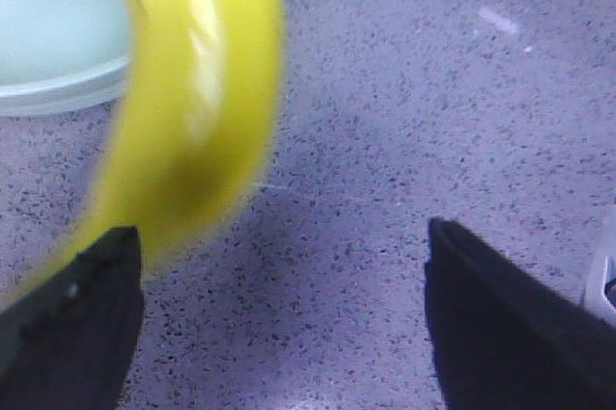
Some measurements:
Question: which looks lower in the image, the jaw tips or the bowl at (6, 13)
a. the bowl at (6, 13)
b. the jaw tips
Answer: b

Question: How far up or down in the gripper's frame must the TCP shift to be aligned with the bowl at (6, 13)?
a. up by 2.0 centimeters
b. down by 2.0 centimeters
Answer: a

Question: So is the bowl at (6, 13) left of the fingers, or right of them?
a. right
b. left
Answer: b

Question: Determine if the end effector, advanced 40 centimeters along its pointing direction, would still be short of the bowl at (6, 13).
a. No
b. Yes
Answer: a

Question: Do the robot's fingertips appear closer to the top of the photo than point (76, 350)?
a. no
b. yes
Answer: b

